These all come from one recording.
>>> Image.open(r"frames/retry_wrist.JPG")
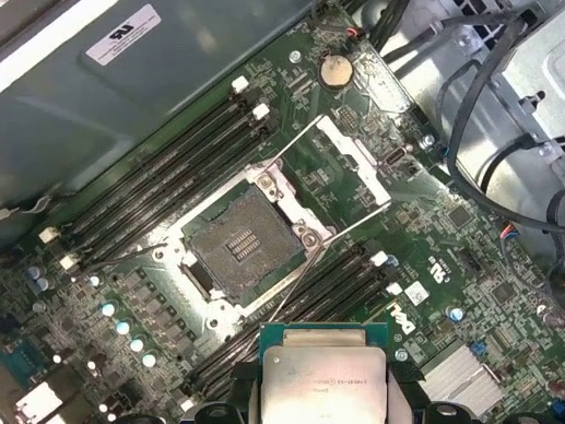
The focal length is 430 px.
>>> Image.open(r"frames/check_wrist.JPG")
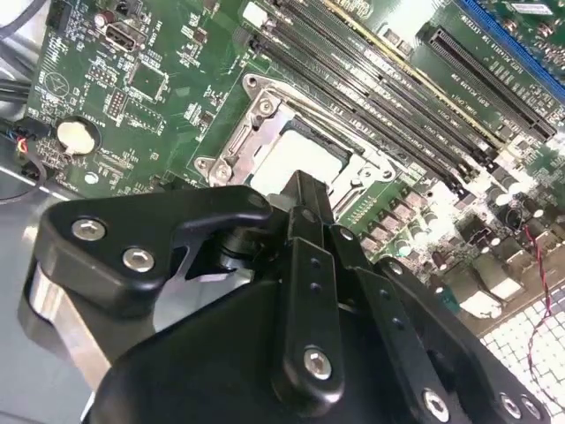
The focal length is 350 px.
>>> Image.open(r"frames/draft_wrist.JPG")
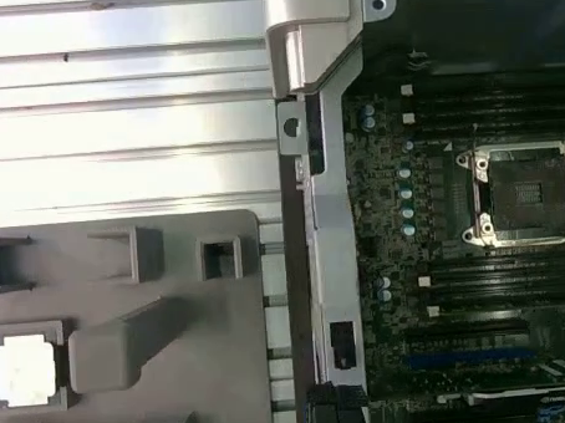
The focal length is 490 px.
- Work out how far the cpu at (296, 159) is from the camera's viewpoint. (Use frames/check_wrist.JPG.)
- approximately 7.8 in
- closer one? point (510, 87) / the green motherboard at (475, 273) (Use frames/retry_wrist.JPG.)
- point (510, 87)
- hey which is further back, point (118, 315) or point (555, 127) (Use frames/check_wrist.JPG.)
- point (555, 127)
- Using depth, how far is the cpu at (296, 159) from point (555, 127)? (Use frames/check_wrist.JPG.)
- approximately 5.8 in
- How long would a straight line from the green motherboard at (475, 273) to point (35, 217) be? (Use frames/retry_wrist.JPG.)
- approximately 11.2 in
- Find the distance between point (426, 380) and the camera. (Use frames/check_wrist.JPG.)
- approximately 2.7 in
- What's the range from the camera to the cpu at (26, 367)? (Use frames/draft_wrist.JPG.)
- approximately 13.9 in
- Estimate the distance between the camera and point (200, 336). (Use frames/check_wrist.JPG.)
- approximately 2.6 in
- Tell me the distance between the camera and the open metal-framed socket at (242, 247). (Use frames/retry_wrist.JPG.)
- approximately 11.0 in
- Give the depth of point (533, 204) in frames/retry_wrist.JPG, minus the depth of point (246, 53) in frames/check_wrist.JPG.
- 4.7 in
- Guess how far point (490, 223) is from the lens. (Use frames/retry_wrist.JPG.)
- approximately 11.0 in
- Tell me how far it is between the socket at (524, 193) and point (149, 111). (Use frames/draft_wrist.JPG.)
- approximately 11.4 in
